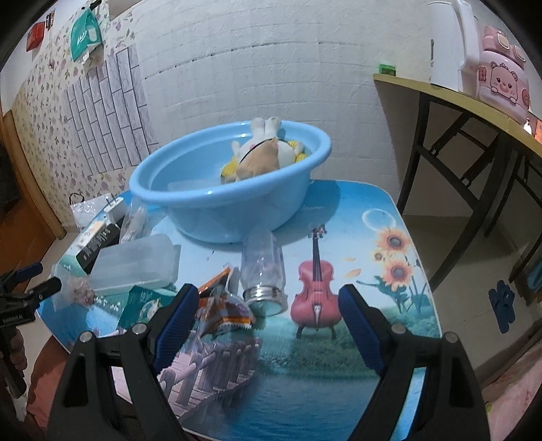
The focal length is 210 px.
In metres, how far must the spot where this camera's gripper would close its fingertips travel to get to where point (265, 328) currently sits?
0.06

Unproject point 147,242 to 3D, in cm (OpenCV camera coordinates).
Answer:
(-13.8, 1.6, 20.8)

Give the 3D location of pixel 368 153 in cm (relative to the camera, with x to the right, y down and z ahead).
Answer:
(40.2, -30.3, 72.7)

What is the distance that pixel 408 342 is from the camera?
0.187 feet

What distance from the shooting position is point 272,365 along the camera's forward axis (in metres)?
0.13

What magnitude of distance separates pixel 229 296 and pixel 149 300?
0.09 m

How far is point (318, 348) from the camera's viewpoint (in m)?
0.14

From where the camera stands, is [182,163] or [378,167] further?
[378,167]

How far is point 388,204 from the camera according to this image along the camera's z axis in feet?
0.88

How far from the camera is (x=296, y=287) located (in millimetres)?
189

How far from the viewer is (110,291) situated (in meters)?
0.18

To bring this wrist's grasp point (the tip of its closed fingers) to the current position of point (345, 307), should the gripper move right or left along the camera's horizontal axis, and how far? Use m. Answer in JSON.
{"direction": "right", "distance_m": 0.040}

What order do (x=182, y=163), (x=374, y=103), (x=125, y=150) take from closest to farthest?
(x=182, y=163) < (x=374, y=103) < (x=125, y=150)

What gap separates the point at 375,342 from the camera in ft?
0.21

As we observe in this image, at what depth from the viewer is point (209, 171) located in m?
0.34

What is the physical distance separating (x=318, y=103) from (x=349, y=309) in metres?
0.73

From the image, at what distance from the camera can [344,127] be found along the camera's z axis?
67.2cm

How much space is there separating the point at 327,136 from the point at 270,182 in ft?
0.41

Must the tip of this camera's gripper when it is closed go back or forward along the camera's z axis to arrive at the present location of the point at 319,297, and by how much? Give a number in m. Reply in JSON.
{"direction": "forward", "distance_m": 0.047}

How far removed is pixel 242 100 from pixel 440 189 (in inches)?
39.46

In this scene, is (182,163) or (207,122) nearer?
(182,163)

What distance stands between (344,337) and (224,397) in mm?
106

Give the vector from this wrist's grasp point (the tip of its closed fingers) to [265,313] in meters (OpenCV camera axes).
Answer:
(-0.004, 0.034, 0.035)

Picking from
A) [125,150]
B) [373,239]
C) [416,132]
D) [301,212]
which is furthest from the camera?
[125,150]

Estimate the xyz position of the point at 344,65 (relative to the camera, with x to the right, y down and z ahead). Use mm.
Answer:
(257, -557, 509)

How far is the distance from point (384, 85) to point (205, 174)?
70.1 centimetres

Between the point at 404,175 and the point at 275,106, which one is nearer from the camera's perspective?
the point at 275,106
